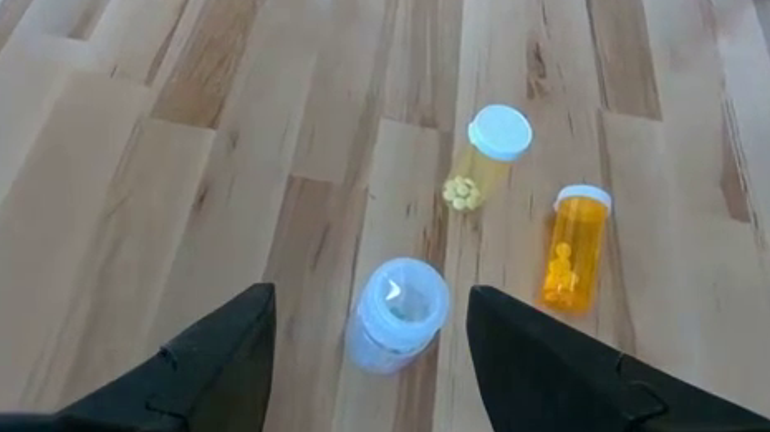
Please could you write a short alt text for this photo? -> Gripper above three bottles on a wooden surface
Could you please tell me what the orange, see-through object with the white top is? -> A pill bottle
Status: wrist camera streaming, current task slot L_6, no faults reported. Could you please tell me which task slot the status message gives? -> L_6
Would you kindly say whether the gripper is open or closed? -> The gripper is open.
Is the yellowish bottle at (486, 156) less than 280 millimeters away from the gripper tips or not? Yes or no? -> yes
